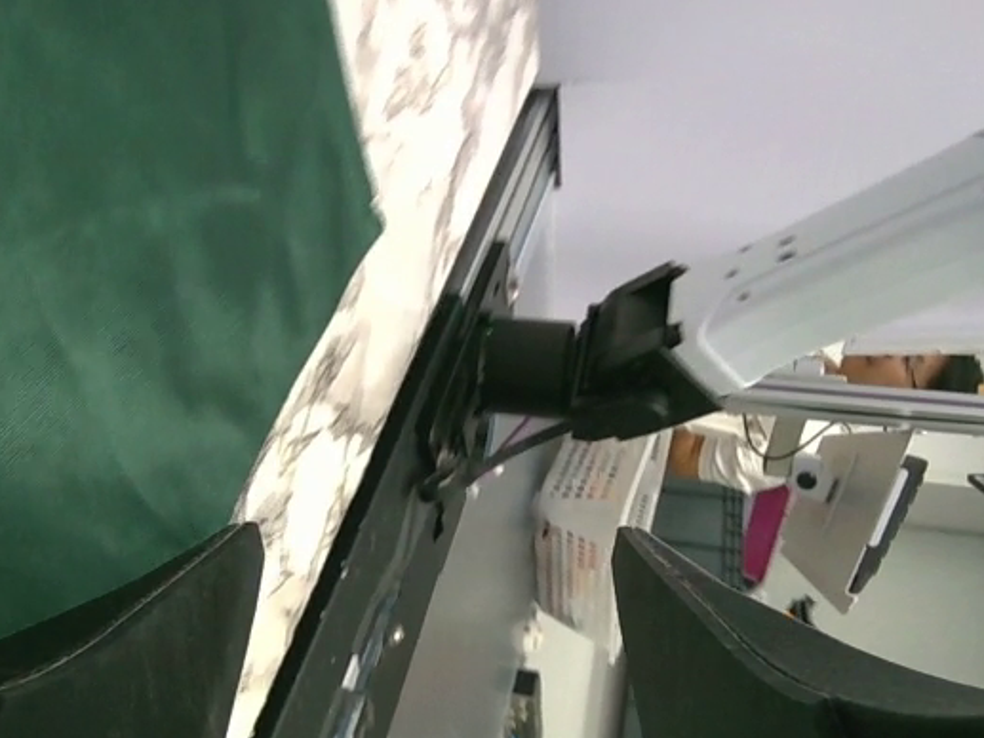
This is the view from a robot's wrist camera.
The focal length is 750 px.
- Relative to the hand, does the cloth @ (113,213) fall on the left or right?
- That's left.
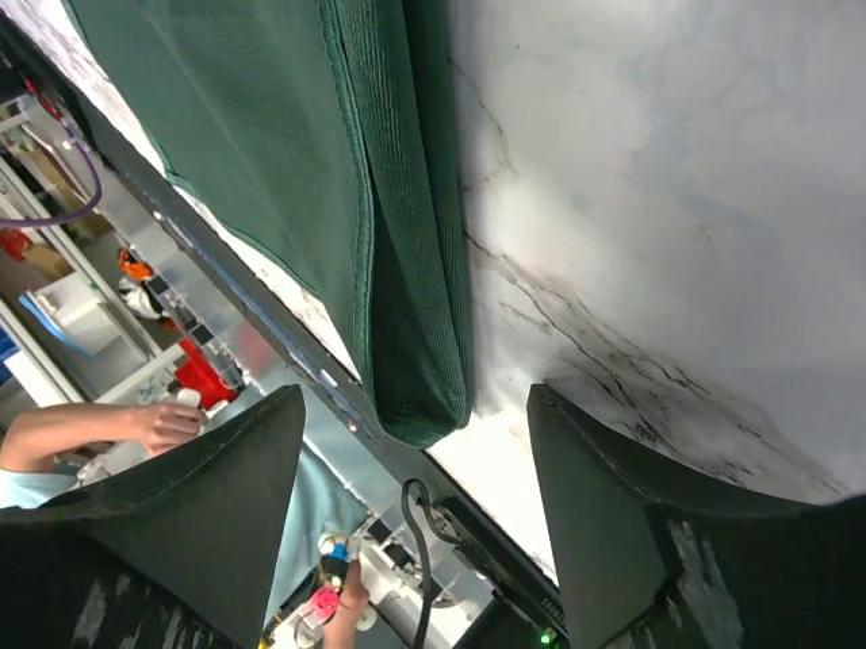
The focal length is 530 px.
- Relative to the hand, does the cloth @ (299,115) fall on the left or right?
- That's left.
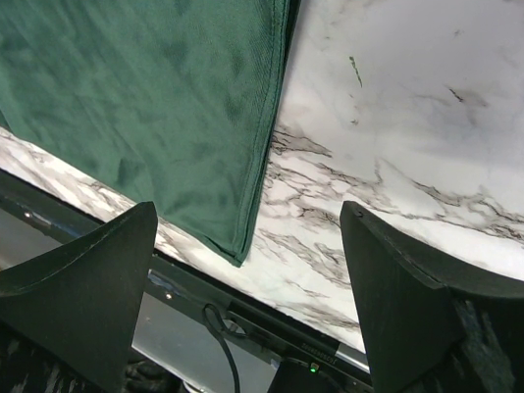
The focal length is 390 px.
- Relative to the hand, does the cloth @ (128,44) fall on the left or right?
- That's left.
